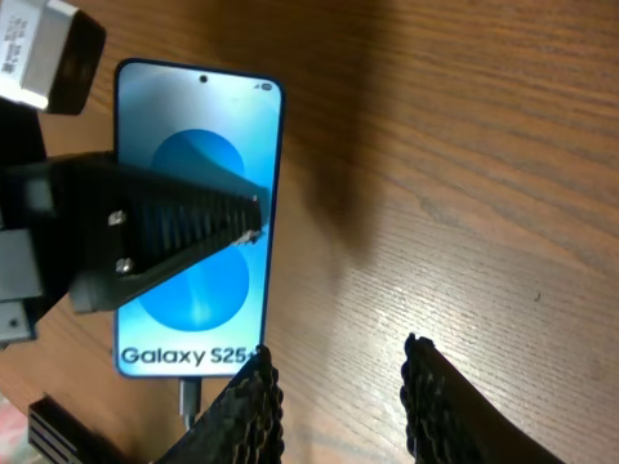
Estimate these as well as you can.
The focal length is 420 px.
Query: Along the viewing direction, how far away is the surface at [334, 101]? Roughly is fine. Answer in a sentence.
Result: As far as I can tell, the surface at [334, 101] is 0.28 metres from the camera.
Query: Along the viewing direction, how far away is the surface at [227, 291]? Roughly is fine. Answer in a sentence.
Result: As far as I can tell, the surface at [227, 291] is 0.22 metres from the camera.
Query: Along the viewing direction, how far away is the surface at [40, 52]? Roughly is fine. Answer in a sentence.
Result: As far as I can tell, the surface at [40, 52] is 0.16 metres from the camera.
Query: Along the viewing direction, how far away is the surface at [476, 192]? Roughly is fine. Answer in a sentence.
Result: As far as I can tell, the surface at [476, 192] is 0.24 metres from the camera.
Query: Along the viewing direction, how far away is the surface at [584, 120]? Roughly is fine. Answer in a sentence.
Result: As far as I can tell, the surface at [584, 120] is 0.21 metres from the camera.
